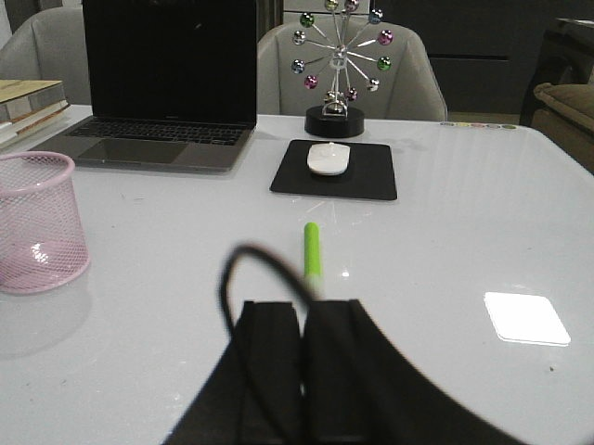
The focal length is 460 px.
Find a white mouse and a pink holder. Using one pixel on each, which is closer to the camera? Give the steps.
White mouse: pixel (329, 157), depth ≈ 64.4 cm
Pink holder: pixel (44, 254), depth ≈ 39.3 cm
Compare the depths: 39.3 < 64.4
Closer: pink holder
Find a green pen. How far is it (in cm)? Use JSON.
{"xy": [312, 231], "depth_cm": 47.3}
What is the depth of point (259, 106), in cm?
97.5
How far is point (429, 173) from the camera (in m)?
0.651
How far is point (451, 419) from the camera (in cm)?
7.1
